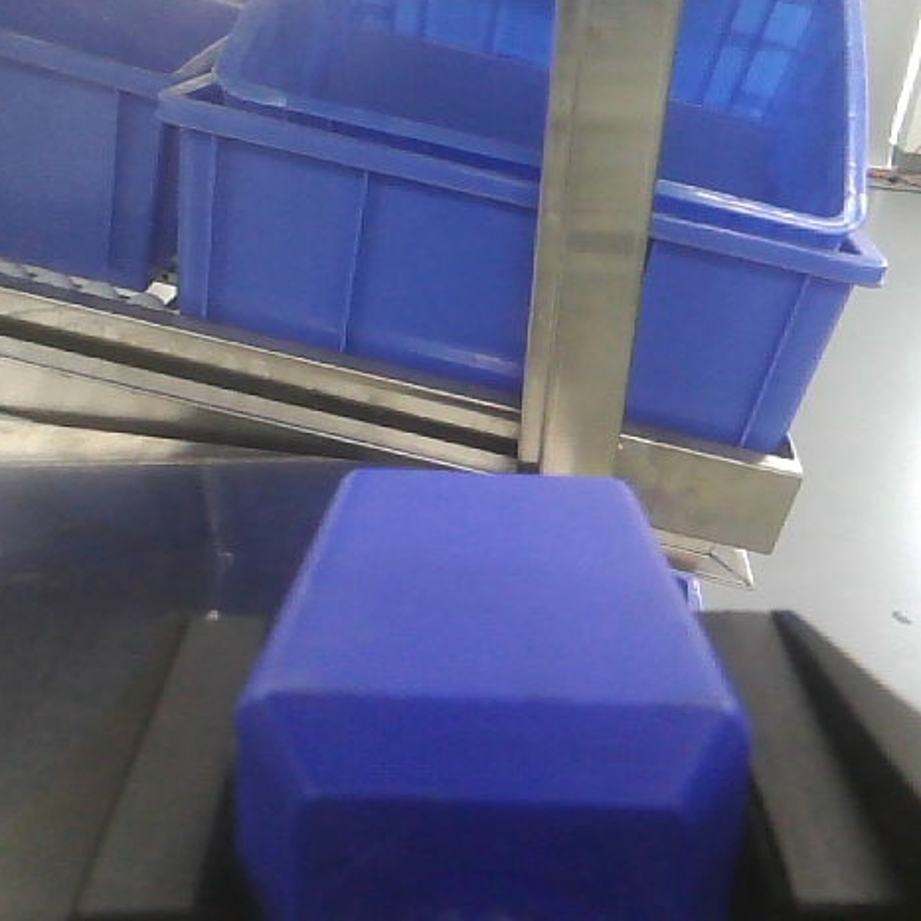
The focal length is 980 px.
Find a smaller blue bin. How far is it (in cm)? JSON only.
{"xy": [495, 724], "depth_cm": 7.4}
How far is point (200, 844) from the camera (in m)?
0.074
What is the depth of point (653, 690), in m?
0.075
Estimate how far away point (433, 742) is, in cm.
7.3
